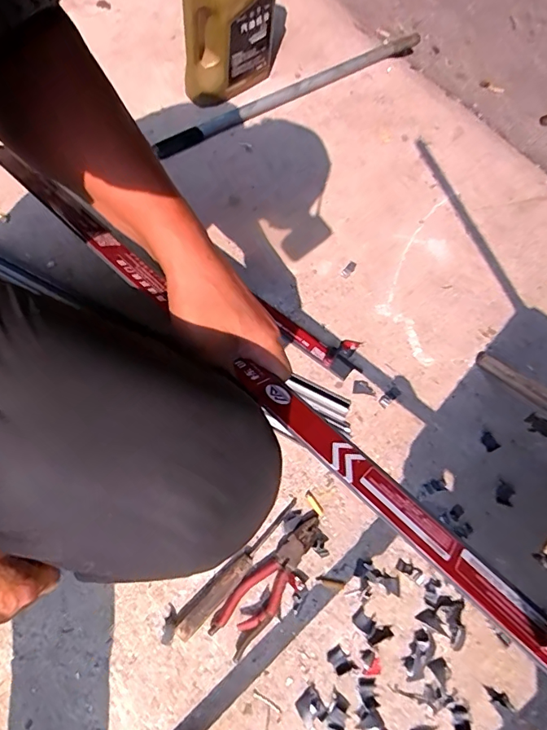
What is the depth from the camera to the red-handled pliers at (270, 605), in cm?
60.5
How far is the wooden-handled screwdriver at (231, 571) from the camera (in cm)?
61.0
